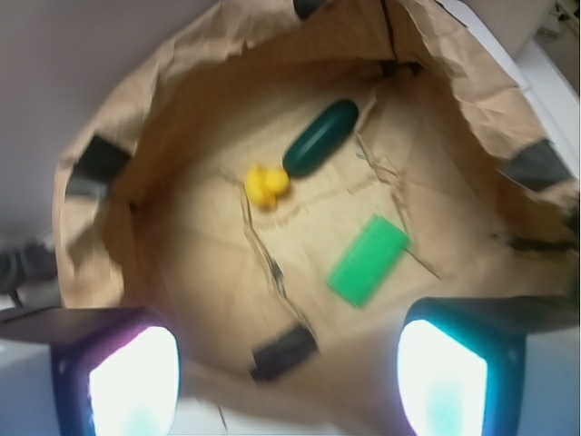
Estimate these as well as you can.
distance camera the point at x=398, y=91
8.8 inches

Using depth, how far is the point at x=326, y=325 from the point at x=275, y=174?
4.5 inches

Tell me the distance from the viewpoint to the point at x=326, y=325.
8.4 inches

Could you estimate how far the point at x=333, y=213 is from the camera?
8.9 inches

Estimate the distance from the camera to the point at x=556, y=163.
4.3 inches

